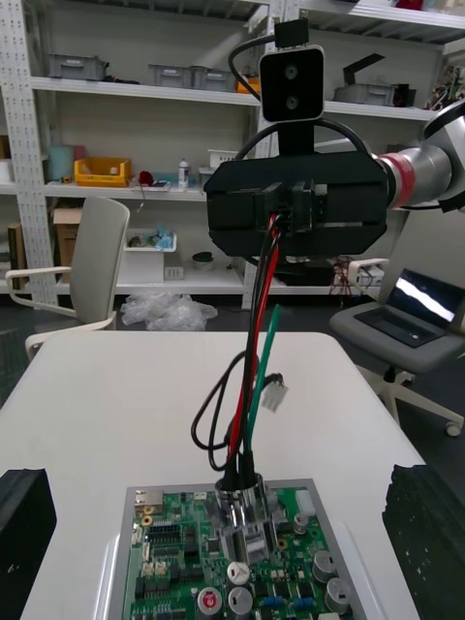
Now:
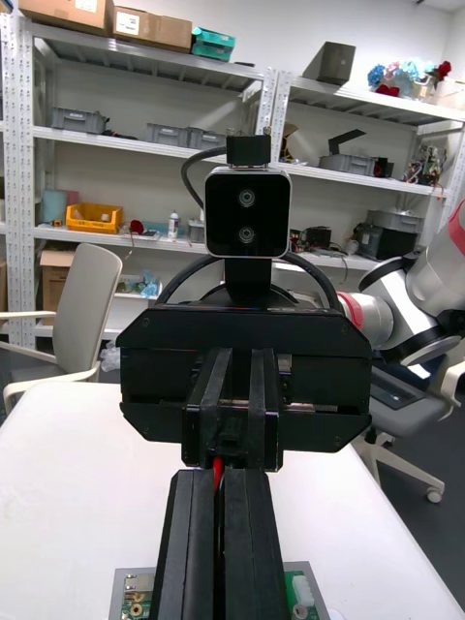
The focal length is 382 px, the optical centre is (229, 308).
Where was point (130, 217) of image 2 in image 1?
[139, 169]
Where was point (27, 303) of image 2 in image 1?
[45, 262]
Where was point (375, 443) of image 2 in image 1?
[394, 381]
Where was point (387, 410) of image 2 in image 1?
[405, 348]
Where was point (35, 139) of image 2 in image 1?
[34, 91]
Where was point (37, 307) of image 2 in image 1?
[55, 265]
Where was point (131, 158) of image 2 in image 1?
[135, 105]
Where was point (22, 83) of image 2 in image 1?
[14, 30]
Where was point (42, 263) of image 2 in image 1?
[55, 221]
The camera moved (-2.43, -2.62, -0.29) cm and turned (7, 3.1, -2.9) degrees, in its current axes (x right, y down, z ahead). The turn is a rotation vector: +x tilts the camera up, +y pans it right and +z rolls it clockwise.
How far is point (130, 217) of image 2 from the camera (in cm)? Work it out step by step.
Same point in image 1: (139, 169)
Lens distortion: small
With the camera's turn undone = (139, 169) rotated by (-7, -3.1, 2.9) degrees = (126, 214)
Disparity in x = 126 - 130 = -4 px, too small to triangulate
Depth by eye ≈ 274.5 cm
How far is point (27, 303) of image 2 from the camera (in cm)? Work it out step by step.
Same point in image 1: (45, 262)
Lens distortion: small
With the camera's turn undone = (45, 262) rotated by (-7, -3.1, 2.9) degrees = (22, 298)
Disparity in x = 22 - 27 = -5 px, too small to triangulate
Depth by eye ≈ 235.2 cm
